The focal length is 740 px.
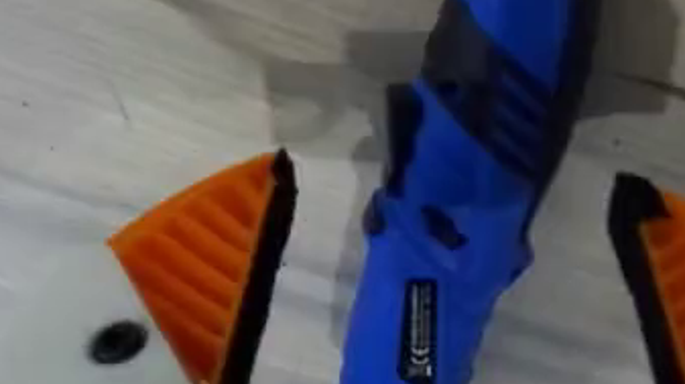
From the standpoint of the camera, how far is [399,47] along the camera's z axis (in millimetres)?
227

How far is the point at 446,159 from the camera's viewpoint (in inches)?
8.15

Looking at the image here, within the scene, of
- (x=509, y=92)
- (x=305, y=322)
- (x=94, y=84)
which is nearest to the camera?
(x=509, y=92)

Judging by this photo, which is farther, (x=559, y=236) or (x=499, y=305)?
(x=499, y=305)

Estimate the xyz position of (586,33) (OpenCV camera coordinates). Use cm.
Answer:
(6.3, -4.1, 18.5)

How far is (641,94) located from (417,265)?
8.8 cm

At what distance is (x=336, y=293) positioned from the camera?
29.3 centimetres

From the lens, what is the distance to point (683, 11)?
0.20 metres

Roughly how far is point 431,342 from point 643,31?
0.12 meters

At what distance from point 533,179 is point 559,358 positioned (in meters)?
0.12

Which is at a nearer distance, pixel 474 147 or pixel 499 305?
pixel 474 147

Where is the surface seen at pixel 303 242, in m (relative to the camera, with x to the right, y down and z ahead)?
(-0.013, 0.019, 0.280)

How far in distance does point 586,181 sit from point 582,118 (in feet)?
0.08

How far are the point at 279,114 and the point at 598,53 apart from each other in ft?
0.34

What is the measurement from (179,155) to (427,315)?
0.10 meters

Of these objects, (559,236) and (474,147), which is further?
(559,236)

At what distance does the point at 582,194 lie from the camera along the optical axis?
0.812 feet

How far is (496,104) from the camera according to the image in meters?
0.19

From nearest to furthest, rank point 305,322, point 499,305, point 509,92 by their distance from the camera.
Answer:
point 509,92, point 499,305, point 305,322

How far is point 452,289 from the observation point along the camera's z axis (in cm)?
22.9

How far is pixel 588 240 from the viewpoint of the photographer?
0.849 feet

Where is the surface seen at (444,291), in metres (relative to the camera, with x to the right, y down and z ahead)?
(0.032, 0.031, 0.230)

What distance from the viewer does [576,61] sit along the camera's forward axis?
0.618ft
